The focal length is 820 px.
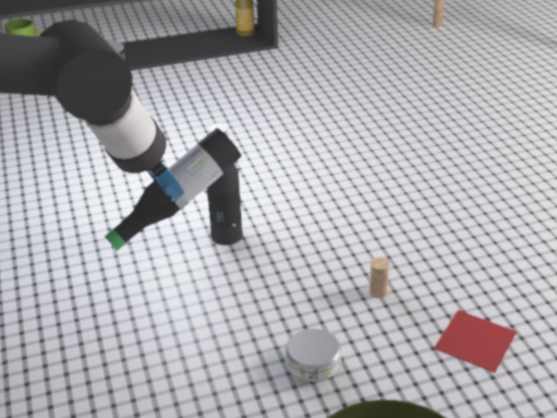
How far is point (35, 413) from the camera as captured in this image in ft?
3.97

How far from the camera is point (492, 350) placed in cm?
127.4

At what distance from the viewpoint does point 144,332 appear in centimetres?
133.6

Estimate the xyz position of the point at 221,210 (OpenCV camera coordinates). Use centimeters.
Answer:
(-10.0, 0.2, 146.5)

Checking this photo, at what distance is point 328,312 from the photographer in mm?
1359

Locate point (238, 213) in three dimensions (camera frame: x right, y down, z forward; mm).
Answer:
(-72, 8, 1485)

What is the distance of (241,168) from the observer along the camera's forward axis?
1721 mm

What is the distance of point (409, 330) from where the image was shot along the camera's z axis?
1320 millimetres

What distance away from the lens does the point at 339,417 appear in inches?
44.61

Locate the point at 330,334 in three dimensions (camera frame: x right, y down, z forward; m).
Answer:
(0.081, 0.194, 1.269)

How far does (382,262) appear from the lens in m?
1.36

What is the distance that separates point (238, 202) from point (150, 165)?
1.276 feet

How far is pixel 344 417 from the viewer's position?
113.7cm
